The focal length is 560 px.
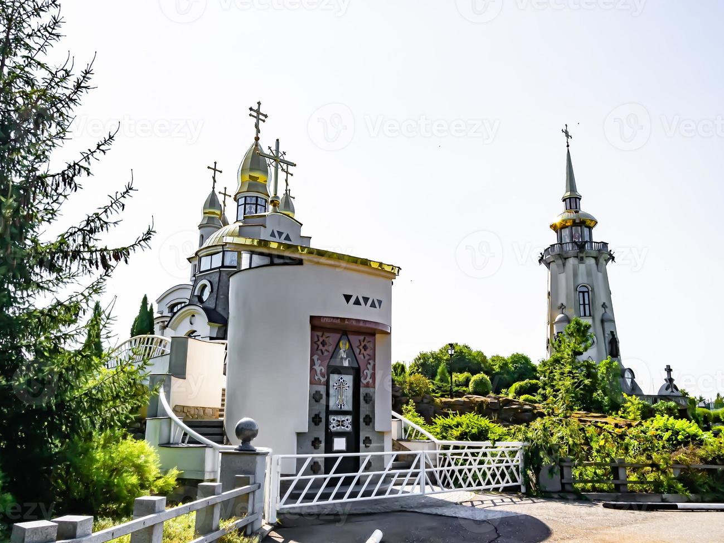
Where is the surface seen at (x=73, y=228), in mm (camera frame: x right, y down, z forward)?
(-3628, -544, 7160)

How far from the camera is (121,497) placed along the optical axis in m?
7.60

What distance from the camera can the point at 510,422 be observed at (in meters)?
20.3

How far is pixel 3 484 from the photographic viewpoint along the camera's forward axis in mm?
5719

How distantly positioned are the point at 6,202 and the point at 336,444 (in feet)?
24.4

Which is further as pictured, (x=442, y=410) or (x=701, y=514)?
(x=442, y=410)

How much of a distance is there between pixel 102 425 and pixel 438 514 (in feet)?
17.1

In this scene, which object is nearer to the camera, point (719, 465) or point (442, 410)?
point (719, 465)

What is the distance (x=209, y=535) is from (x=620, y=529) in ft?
19.1

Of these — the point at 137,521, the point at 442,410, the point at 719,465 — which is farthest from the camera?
the point at 442,410

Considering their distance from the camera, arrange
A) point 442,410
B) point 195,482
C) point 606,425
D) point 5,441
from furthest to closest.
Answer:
point 442,410 > point 606,425 > point 195,482 > point 5,441

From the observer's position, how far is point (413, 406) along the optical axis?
19.6 m

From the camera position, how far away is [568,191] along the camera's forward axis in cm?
4448

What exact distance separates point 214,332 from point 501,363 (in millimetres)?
29120

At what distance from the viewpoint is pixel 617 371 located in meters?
32.2

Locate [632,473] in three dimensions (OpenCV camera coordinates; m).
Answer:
(5.72, 4.27, 11.86)

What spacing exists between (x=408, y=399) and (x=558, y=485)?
9.92 metres

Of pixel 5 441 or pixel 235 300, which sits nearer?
pixel 5 441

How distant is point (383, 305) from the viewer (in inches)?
477

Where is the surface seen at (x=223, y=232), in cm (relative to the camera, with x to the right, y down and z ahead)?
(-663, -188, 2708)

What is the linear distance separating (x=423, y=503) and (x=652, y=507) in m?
4.09

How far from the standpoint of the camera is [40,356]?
6.63 m

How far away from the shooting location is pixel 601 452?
38.0ft
